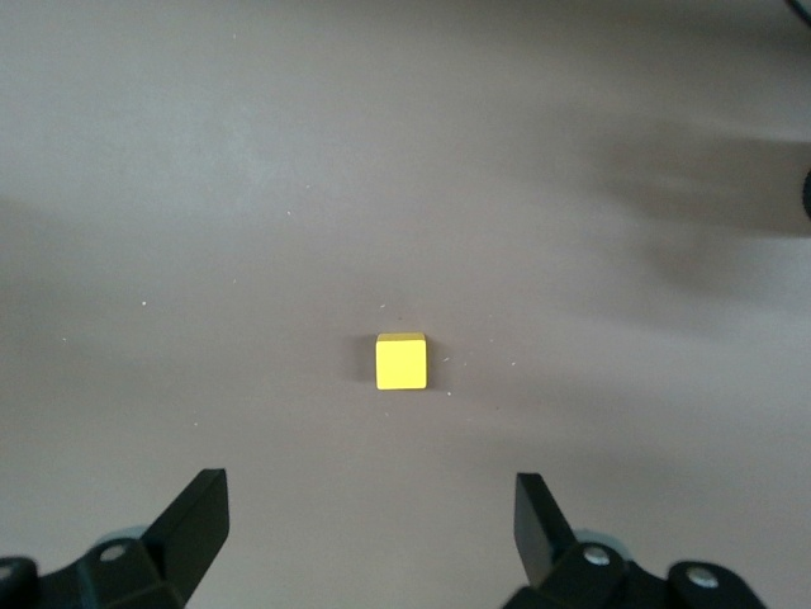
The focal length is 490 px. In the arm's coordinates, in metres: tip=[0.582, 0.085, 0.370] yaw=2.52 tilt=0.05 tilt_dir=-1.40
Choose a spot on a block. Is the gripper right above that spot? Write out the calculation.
Block: pixel (401, 354)
Spot straight below the gripper: (407, 341)
Gap right in the picture ≈ -0.006 m
Gap up in the picture ≈ -0.013 m
Picture right, in the arm's axes = (cos(yaw), sin(yaw)) = (cos(2.52), sin(2.52)) = (-0.813, 0.582)
Picture up, in the arm's axes = (-sin(yaw), cos(yaw)) = (-0.582, -0.813)
Move = gap right · picture right + gap up · picture up = -0.006 · (-0.813, 0.582) + (-0.013) · (-0.582, -0.813) = (0.012, 0.007) m
Goal = tip + move = (0.582, 0.085) + (0.012, 0.007) = (0.594, 0.092) m
Distance to move = √(0.012² + 0.007²) = 0.014 m
Lined up (within 0.02 m)? 0.014 < 0.02, so yes
